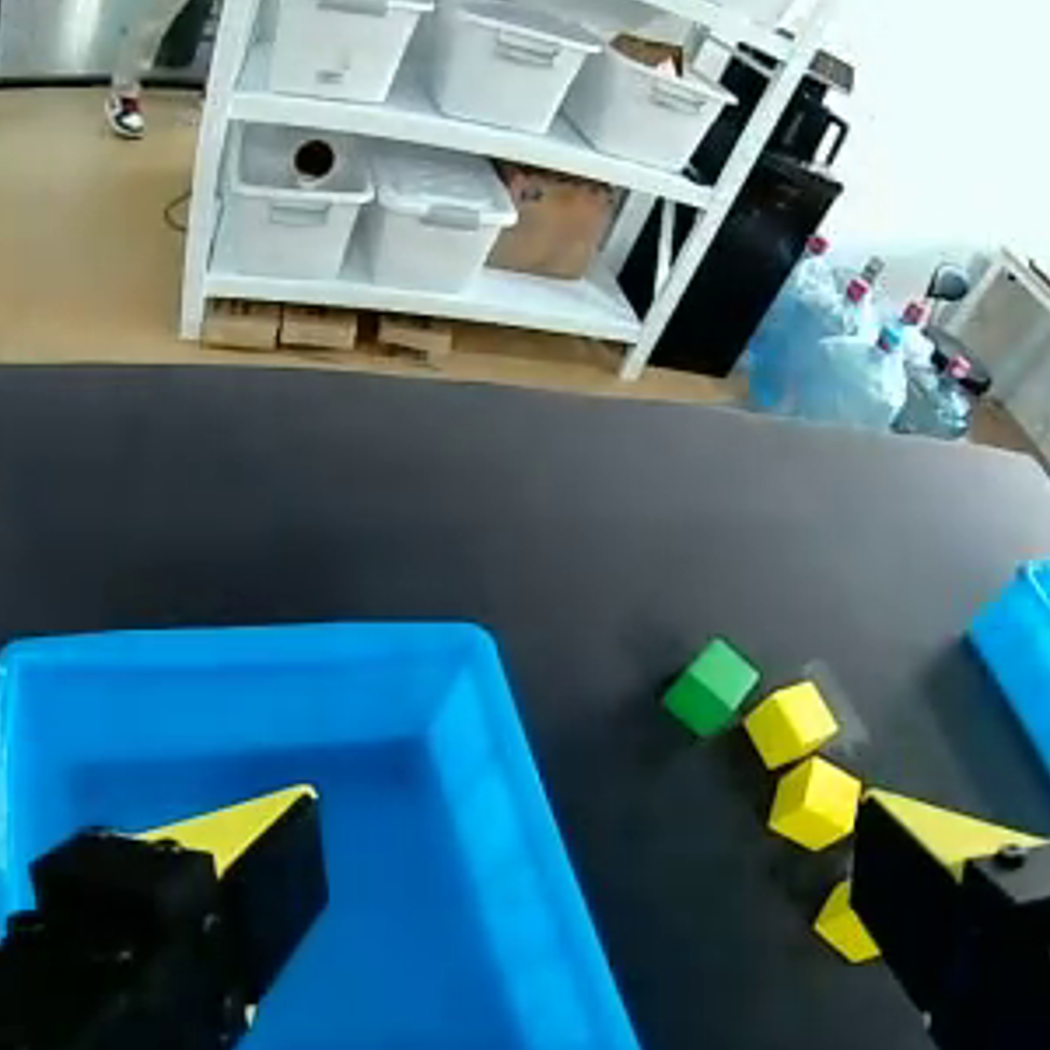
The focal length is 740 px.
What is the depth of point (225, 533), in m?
0.31
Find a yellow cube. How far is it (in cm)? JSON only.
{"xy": [813, 813], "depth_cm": 30.8}
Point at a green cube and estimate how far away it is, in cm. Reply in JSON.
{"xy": [712, 691], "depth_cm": 33.4}
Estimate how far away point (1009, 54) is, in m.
1.96
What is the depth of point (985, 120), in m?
2.16
